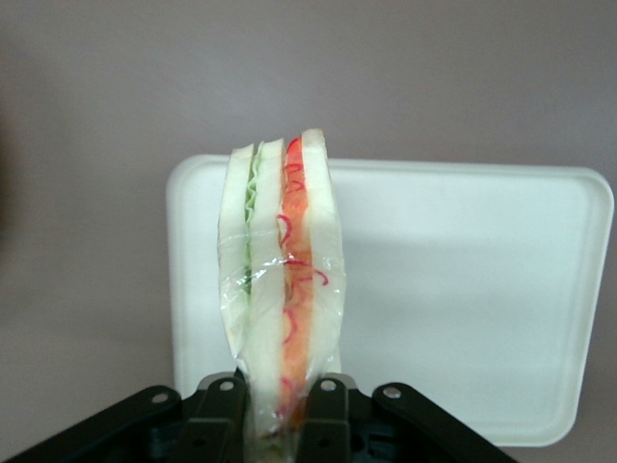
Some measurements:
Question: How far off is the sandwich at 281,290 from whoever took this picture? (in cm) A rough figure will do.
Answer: approximately 13 centimeters

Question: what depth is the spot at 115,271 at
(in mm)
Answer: approximately 334 millimeters

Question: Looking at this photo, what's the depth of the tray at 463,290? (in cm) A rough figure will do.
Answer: approximately 34 centimeters

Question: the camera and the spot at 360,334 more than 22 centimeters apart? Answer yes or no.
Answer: yes

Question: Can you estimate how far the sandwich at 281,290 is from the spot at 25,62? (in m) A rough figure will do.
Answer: approximately 0.32 meters

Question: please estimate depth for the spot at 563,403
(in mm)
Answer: approximately 366 millimeters

